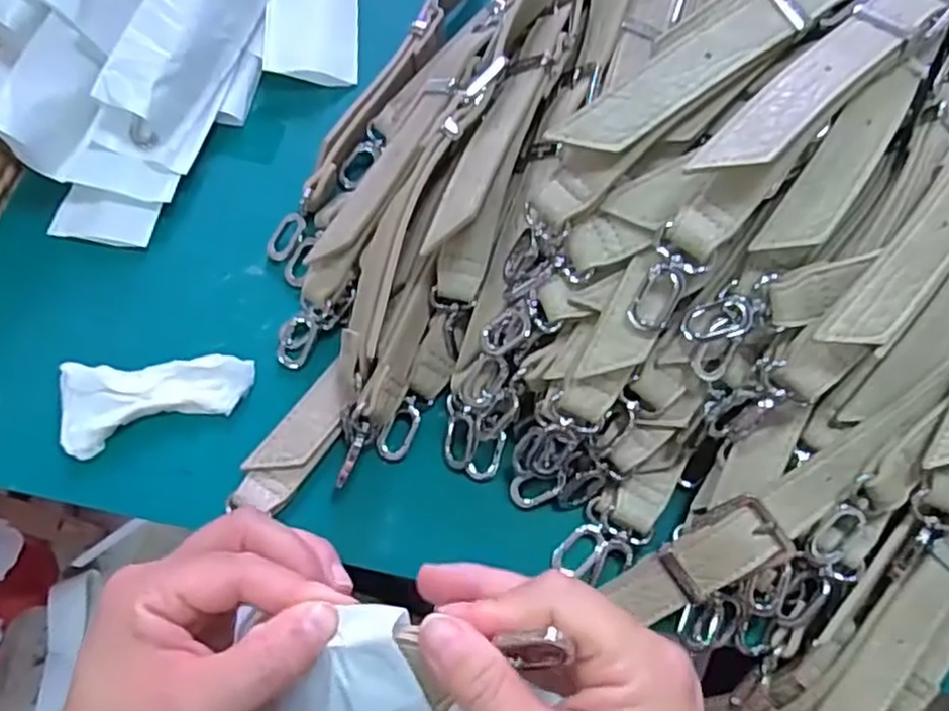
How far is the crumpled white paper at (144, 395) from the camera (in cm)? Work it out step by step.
Edge pixels: (59, 392), (254, 381)
Physical size: about 9.9 cm
Size in pixels = sqrt((254 - 59)^2 + (392 - 381)^2) = 195 px
Focal length: about 730 px
Distance from the camera = focal length * physical size / size in pixels = 730 * 9.9 / 195 = 37.1 cm
